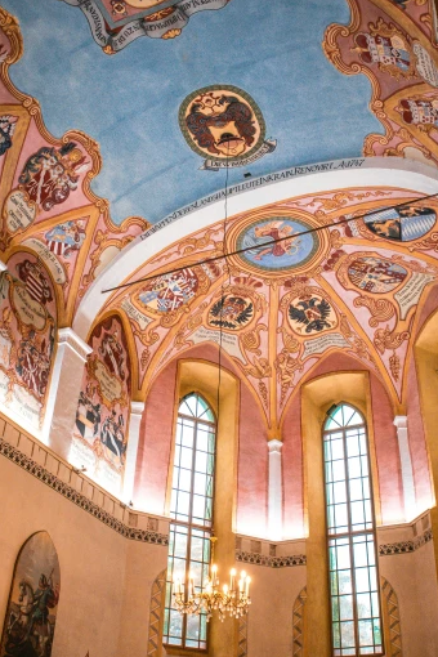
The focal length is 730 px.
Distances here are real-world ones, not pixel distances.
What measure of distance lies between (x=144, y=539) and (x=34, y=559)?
2.98 meters

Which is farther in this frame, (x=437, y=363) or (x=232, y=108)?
(x=437, y=363)

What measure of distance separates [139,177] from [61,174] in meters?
1.21

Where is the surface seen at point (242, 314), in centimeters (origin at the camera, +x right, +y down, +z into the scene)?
(47, -26, 1462)

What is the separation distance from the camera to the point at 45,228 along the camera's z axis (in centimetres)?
1159

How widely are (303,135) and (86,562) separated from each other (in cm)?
720

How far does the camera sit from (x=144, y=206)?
1209cm

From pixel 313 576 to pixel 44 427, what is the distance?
572 centimetres

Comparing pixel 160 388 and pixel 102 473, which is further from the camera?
pixel 160 388

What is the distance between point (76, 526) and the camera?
10.9 metres

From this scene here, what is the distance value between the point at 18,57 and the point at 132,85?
1.53 metres

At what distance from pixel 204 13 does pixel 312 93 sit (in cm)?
185

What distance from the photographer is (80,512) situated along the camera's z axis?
36.3 ft

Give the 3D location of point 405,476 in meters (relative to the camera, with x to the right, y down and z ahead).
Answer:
(3.42, 2.71, 13.25)

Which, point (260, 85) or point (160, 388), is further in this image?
point (160, 388)

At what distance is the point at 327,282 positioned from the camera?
45.9ft

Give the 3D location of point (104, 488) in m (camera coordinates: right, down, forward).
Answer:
(-1.91, 2.68, 12.00)

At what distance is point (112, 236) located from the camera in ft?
40.3

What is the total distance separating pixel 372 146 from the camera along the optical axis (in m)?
11.1

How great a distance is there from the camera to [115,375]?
44.0 ft

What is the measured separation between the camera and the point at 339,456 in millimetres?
14538
